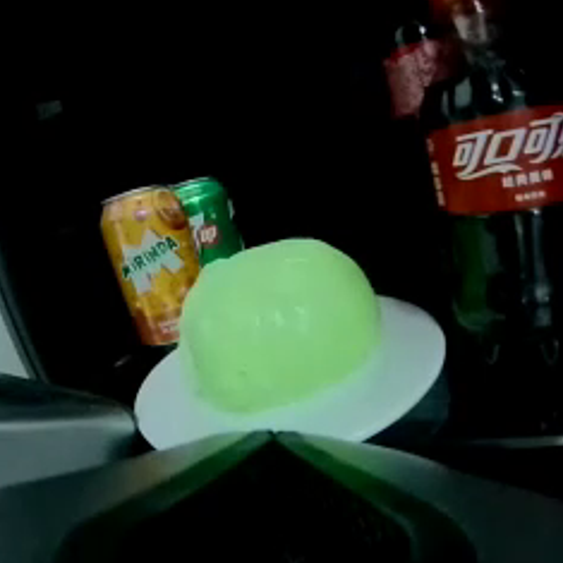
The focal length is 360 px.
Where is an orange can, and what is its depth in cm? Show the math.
Position in the image: (144, 224)
Edges: (119, 277), (194, 254)
Apparent size = sqrt((194 - 119)^2 + (277 - 254)^2) = 78 px
True size ≈ 5.4 cm
Distance = focal length * true size / apparent size = 360 * 5.4 / 78 = 24.9 cm
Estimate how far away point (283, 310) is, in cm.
13.5
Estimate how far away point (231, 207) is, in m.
0.300
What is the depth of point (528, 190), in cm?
10.5
